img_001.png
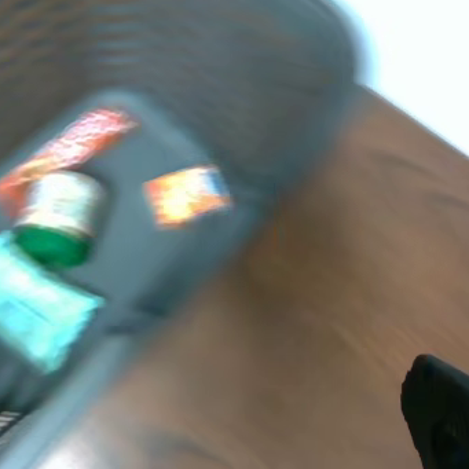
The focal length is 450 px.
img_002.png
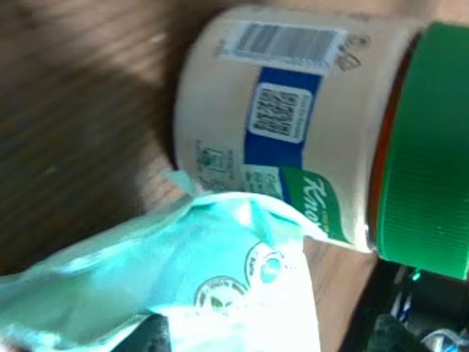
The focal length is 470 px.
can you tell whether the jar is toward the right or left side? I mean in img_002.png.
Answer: right
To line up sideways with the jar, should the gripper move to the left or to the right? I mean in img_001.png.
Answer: left
